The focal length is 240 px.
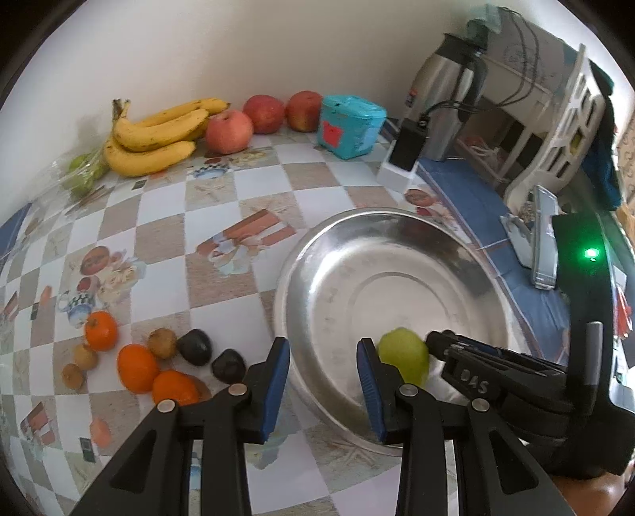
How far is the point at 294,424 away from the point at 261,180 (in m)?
0.27

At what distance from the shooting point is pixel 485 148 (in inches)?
17.96

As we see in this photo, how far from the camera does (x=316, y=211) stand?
0.27 metres

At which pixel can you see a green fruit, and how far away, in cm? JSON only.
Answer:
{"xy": [405, 357], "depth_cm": 16.8}

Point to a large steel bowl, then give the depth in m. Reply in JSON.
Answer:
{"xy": [397, 246], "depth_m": 0.259}

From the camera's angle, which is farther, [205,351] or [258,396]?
[205,351]

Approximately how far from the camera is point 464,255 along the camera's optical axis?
0.24 metres

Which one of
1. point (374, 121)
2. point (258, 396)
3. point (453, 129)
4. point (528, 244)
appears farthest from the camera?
point (453, 129)

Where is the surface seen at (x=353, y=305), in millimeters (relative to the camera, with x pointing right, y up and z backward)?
(30, -24, -222)

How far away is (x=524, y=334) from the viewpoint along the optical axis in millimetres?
233

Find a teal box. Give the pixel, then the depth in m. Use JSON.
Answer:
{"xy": [349, 125], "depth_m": 0.289}

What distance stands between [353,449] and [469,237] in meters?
0.31

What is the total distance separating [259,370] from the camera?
0.09m

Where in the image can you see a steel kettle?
(434, 78)

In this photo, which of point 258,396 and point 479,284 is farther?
point 479,284

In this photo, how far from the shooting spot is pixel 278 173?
11.74 inches

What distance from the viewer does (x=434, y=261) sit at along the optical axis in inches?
10.12

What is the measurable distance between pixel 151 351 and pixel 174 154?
10.84 inches

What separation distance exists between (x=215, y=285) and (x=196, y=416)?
0.531ft

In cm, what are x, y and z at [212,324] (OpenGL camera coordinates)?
(-9.4, -3.8, -19.3)

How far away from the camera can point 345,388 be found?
18.1 cm
